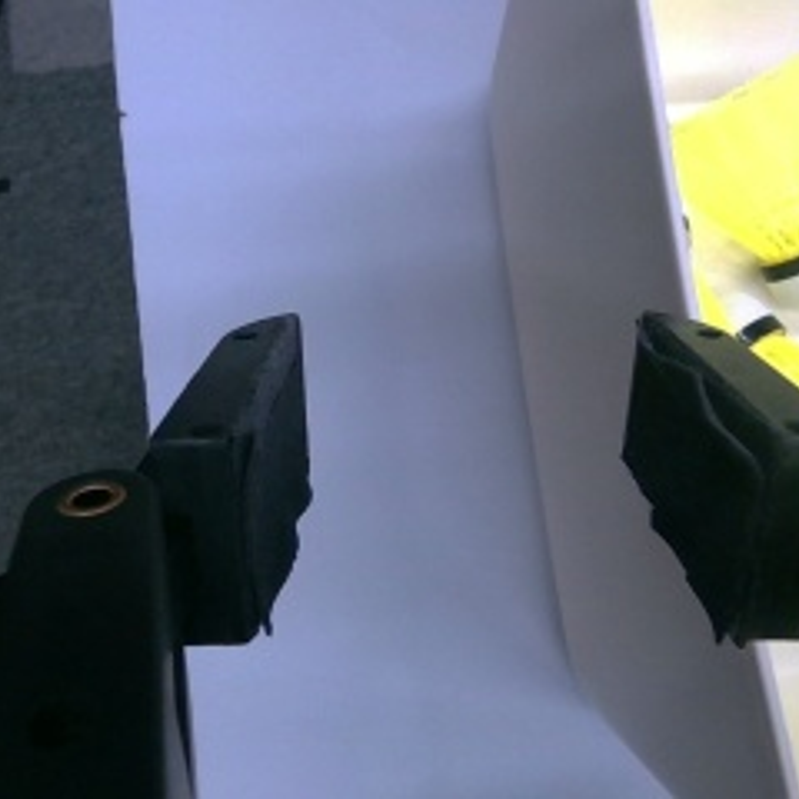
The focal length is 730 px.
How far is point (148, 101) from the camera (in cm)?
26.3
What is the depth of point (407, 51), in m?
0.27
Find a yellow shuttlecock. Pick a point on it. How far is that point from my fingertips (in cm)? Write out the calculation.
Where the fingertips would meet: pixel (451, 368), depth ≈ 10.8 cm
Yellow shuttlecock: pixel (754, 141), depth ≈ 22.9 cm
Ahead = object depth - fingertip depth = 22.9 - 10.8 = 12.1 cm
Right of the fingertips ≈ 10.2 cm
Down from the fingertips ≈ -7.8 cm
Distance = √(ahead² + right² + down²) = √(12.1² + 10.2² + (-7.8)²) = 17.6 cm
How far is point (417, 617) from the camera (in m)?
0.24
